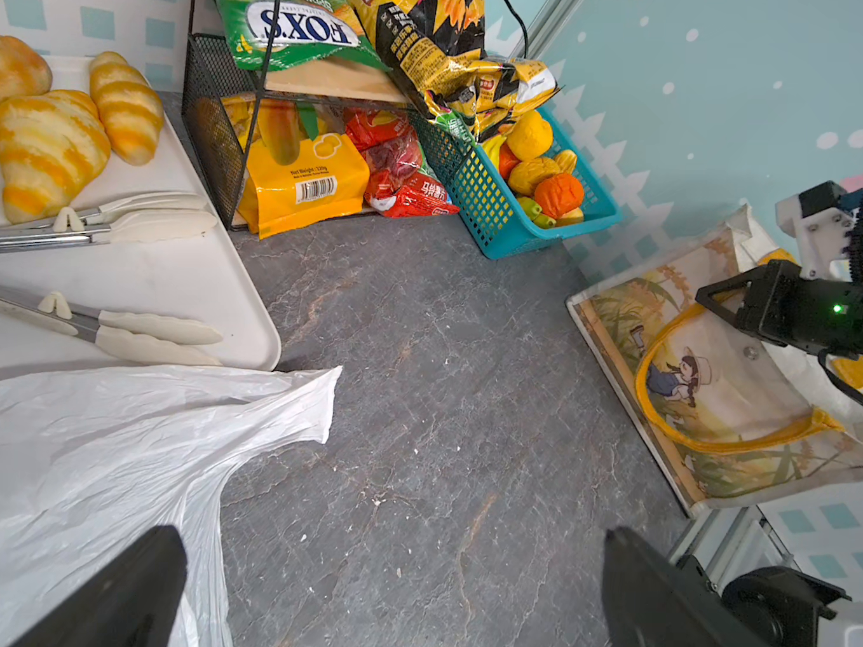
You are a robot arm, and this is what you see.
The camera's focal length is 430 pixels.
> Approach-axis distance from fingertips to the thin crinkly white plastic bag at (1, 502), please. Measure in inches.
4.8
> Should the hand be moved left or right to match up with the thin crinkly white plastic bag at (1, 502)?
left
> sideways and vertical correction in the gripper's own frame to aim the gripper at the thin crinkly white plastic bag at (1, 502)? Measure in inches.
left by 9.1; down by 4.9
